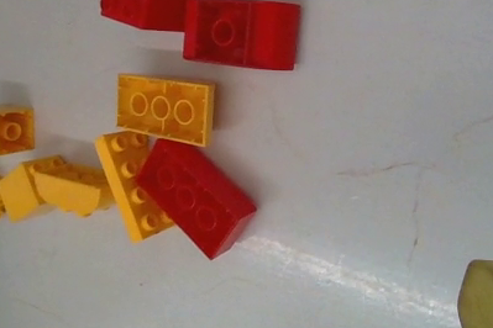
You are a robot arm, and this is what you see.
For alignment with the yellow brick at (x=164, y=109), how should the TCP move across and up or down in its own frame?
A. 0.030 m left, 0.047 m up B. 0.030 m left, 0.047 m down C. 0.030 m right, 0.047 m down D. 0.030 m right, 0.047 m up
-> B
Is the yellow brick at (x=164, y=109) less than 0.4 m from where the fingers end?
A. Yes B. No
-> A
